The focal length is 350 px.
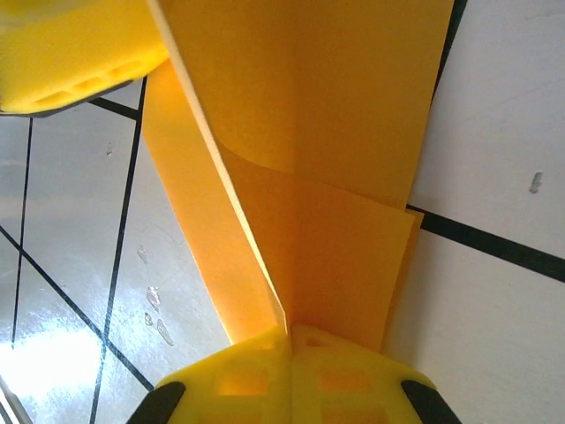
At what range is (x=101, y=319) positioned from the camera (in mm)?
157

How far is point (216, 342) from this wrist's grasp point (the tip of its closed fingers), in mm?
33

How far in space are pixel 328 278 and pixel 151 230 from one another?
0.249 feet

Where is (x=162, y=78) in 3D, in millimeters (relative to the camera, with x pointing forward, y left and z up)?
(118, 41, 47)

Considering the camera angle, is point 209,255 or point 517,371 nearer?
point 517,371

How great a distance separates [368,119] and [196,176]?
0.059 m

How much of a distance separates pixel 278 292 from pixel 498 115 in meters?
0.063

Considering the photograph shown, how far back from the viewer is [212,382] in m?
0.065

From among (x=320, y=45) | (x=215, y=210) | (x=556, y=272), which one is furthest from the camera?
(x=215, y=210)

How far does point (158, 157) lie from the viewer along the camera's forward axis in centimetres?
12.4

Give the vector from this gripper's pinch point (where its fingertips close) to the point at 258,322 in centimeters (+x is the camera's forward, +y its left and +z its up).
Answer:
(1.0, 0.9, 0.3)

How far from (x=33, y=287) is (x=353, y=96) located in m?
0.213

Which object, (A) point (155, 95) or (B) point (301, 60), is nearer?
(B) point (301, 60)

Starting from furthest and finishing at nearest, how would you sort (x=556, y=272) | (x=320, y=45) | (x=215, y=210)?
(x=215, y=210) → (x=320, y=45) → (x=556, y=272)

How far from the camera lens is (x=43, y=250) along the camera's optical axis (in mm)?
189

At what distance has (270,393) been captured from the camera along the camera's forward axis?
60mm

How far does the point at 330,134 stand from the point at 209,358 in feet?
0.187

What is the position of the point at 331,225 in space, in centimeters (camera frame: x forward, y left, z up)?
(8.5, -1.2, -0.2)

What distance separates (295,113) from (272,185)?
1.9cm

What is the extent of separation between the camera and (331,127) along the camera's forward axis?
8.3 centimetres

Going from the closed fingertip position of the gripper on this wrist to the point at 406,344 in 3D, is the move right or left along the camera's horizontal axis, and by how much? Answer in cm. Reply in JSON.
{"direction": "right", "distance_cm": 2.6}

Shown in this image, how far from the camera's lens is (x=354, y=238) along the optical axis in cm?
8.2

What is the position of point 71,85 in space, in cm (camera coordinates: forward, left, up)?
(9.4, 5.7, 3.5)

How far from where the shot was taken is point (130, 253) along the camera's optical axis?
0.140 metres

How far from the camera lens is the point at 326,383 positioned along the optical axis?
0.069m

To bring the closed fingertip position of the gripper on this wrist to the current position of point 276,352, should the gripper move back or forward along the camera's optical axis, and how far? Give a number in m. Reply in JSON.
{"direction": "back", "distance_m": 0.019}

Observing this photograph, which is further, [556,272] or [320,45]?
[320,45]
